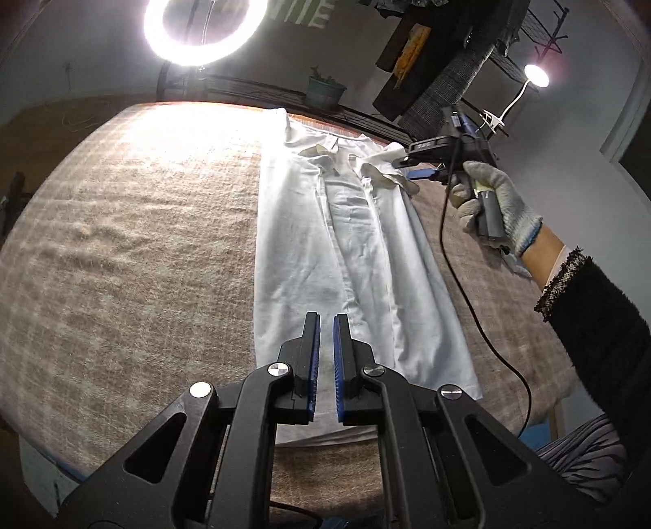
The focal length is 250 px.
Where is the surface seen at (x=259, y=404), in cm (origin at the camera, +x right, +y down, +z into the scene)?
(-1.9, 4.1, 6.0)

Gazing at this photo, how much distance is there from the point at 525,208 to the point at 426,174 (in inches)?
5.52

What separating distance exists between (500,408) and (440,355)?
0.428ft

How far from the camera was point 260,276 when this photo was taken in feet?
0.75

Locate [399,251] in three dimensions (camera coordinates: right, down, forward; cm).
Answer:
(9.8, -0.9, 32.5)

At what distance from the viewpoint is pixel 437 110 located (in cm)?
68.0

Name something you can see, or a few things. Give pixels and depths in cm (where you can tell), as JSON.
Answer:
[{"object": "ring light", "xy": [203, 29]}, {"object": "black cable", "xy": [465, 297]}, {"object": "table", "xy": [121, 252], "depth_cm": 19.1}, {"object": "white shirt", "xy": [346, 252], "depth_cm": 28.5}]

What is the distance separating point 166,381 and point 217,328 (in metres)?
0.06

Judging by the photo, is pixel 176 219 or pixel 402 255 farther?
pixel 402 255

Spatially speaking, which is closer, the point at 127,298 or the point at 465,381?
the point at 127,298

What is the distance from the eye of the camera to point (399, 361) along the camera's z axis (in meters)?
0.22

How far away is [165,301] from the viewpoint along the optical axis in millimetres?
182

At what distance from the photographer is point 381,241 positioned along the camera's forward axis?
1.051 feet

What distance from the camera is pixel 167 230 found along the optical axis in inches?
8.86

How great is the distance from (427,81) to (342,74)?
2.120 feet

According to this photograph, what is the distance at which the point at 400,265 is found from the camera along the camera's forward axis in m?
0.31

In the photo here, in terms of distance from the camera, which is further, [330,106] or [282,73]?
[282,73]

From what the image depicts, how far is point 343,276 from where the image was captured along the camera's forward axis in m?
0.26
